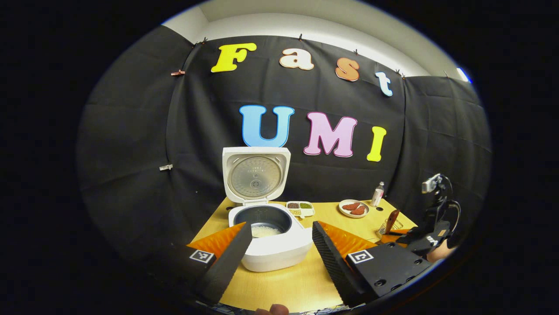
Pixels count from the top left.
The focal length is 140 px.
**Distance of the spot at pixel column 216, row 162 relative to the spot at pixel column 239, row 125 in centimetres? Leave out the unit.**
30.2

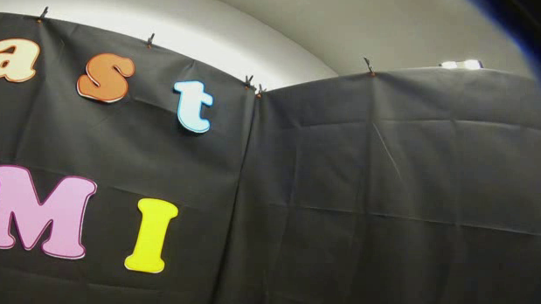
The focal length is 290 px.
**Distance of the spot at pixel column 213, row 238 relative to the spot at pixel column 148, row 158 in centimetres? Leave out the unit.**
47.3

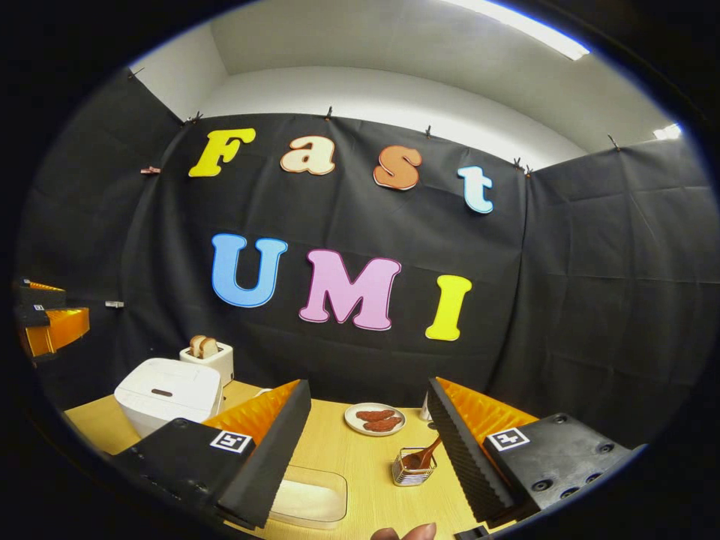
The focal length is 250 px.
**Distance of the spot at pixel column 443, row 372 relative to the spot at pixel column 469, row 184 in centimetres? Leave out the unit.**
102.4

